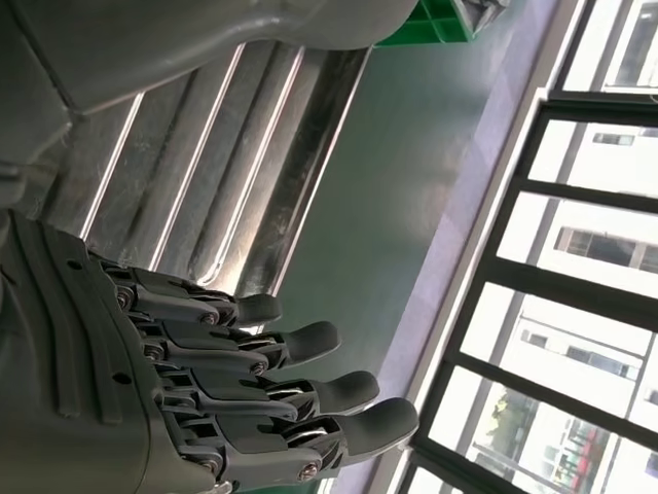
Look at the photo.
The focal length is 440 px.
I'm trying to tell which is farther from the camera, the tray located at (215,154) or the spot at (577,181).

The spot at (577,181), it's more distant.

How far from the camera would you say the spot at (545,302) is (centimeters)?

Looks like 267.0 centimeters.

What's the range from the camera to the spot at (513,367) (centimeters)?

About 265.0 centimeters from the camera.

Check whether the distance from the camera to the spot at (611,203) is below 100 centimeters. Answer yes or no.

no

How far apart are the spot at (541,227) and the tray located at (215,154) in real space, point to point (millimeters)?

Around 2889 millimeters.

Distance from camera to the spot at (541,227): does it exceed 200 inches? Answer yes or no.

no

